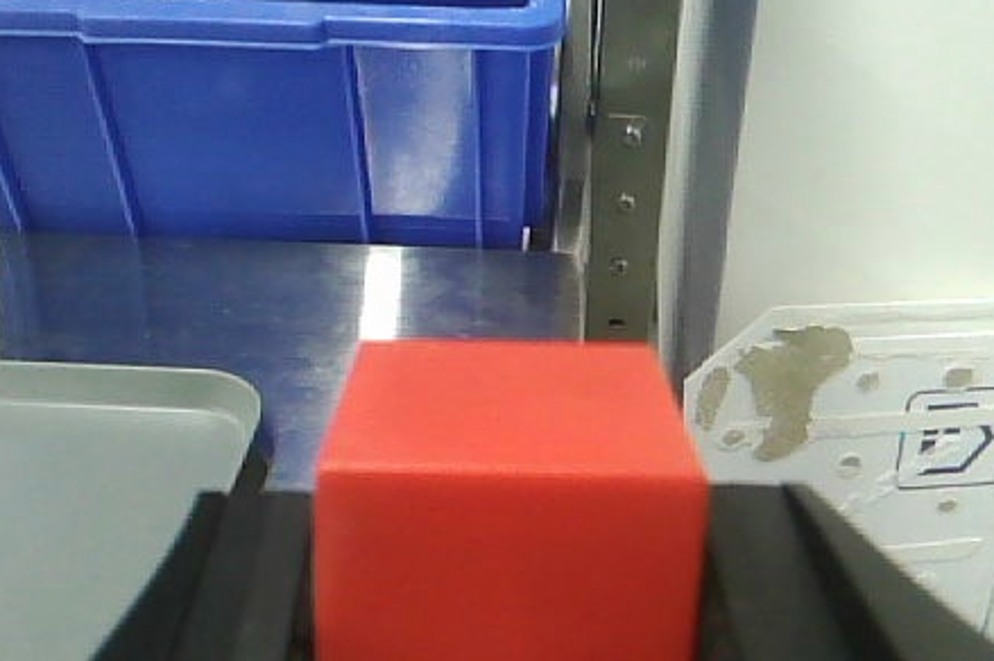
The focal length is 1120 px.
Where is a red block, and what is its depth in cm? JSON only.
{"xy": [512, 496], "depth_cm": 9.7}
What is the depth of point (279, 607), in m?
0.095
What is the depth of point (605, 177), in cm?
72.6
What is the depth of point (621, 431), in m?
0.106
